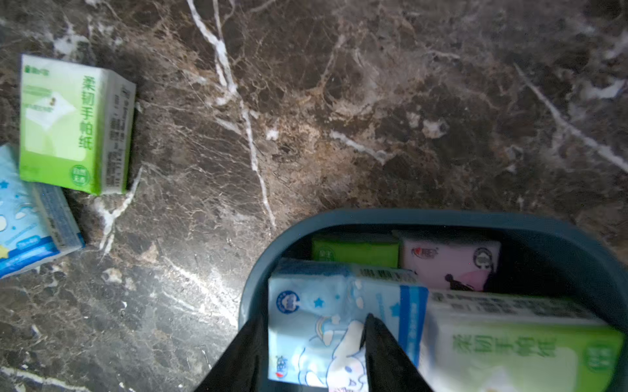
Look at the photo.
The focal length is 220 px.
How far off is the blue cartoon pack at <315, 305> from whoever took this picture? approximately 9.7 centimeters
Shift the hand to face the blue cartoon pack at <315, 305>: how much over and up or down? right: 0.1 centimeters, then up: 0.5 centimeters
